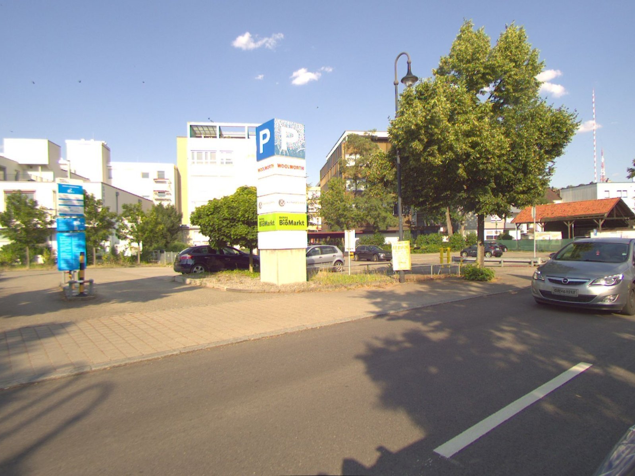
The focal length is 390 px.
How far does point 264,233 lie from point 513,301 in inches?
262

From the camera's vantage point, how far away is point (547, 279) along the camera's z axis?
7.90 meters

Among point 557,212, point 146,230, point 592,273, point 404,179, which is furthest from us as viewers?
point 557,212

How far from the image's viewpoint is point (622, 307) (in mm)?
7260

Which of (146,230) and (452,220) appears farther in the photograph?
(452,220)

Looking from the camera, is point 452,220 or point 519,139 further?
point 452,220

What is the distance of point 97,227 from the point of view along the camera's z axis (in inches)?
1391

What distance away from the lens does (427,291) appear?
1006 centimetres

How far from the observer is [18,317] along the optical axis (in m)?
7.14

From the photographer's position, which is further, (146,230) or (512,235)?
(512,235)

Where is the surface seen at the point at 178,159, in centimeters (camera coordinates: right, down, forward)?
(-2549, -1392, 7264)

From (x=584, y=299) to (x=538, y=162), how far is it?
5630 millimetres

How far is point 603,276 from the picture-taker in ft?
23.8

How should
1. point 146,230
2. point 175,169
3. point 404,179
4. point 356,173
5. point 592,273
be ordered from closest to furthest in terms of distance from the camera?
point 592,273
point 404,179
point 146,230
point 356,173
point 175,169

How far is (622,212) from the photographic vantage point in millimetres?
52430

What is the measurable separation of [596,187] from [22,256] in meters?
92.4

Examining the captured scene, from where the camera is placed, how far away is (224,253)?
1772 cm

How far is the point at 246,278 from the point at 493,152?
331 inches

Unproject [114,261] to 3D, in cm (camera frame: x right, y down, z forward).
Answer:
(-2041, 229, 4020)

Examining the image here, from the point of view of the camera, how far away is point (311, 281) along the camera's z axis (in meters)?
11.3

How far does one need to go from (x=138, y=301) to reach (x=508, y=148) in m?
11.0

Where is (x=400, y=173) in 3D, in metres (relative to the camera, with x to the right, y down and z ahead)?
(2.90, -2.16, 13.73)

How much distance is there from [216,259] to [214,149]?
42.0 metres
